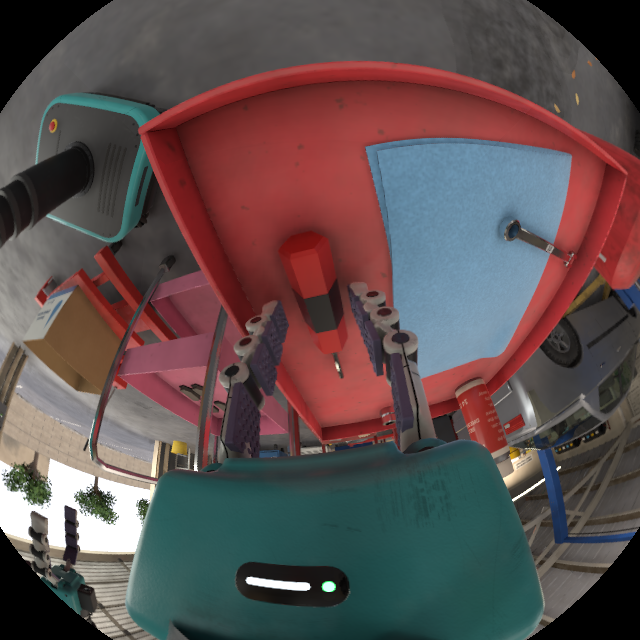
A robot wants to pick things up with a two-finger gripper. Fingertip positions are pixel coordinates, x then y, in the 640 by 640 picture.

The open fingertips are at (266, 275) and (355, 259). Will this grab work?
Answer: Yes

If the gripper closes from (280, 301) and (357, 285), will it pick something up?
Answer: Yes

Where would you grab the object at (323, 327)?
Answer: [[283, 301], [354, 286]]

